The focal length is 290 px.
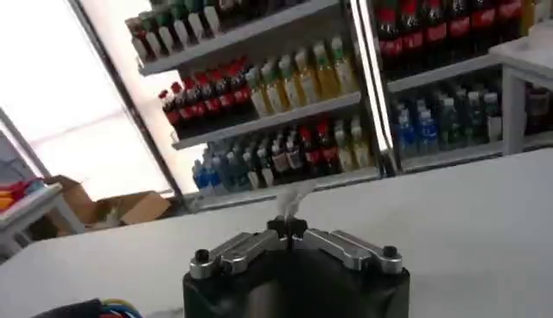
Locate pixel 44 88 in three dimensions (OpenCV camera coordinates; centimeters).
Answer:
(-179.9, -58.0, 216.3)

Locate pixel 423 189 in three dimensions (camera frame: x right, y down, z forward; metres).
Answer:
(0.192, 0.033, 0.379)

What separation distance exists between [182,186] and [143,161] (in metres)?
0.378

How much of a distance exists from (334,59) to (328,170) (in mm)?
464

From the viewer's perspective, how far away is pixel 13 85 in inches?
86.56

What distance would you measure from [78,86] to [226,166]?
1565 millimetres

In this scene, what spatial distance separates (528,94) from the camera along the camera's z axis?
0.976m

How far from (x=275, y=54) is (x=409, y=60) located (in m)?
0.649

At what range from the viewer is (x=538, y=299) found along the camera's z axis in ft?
0.734

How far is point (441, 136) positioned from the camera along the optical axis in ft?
3.629

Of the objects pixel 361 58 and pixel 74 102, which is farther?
pixel 74 102

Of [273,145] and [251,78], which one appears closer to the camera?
[251,78]

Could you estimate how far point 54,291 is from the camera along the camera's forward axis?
0.459 meters

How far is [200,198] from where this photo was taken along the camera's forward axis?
1.509 m

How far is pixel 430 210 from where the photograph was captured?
1.124ft

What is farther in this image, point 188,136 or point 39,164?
point 39,164

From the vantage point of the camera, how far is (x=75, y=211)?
2319 millimetres
